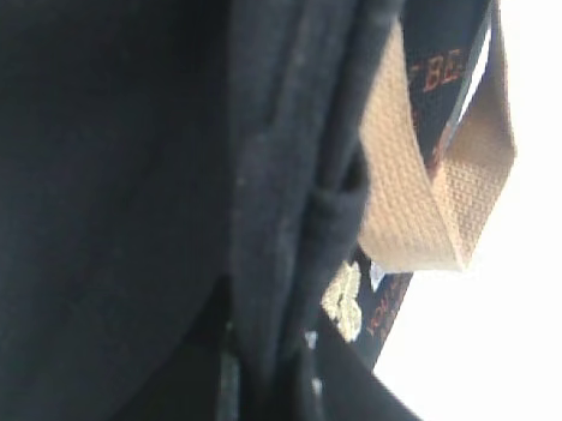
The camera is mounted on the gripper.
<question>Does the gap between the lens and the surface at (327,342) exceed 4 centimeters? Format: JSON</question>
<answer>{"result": true}</answer>
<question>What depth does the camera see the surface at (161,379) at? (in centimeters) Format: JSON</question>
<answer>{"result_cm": 8.4}</answer>
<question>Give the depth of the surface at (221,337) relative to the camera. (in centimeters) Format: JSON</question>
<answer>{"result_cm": 9.3}</answer>
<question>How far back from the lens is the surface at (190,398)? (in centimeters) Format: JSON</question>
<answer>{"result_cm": 7.7}</answer>
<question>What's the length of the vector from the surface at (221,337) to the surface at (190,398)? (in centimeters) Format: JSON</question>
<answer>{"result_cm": 1.7}</answer>
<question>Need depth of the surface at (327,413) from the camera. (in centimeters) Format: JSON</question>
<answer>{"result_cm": 7.5}</answer>
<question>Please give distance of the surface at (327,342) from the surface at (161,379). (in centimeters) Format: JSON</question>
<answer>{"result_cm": 2.6}</answer>
